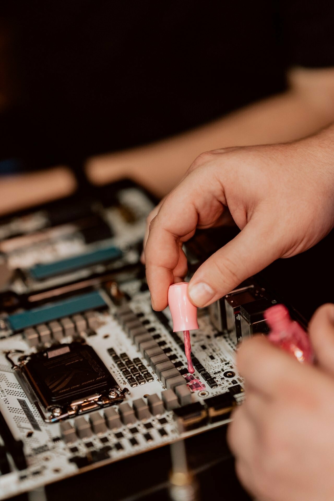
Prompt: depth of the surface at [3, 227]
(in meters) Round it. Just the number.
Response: 0.63

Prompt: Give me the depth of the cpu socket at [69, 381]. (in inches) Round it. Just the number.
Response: 17

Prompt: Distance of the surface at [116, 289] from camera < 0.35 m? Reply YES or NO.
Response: NO

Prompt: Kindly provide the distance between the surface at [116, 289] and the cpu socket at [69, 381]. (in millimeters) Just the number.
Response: 98

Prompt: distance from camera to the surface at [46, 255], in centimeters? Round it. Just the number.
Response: 59

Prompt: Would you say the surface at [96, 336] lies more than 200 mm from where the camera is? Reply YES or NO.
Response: YES

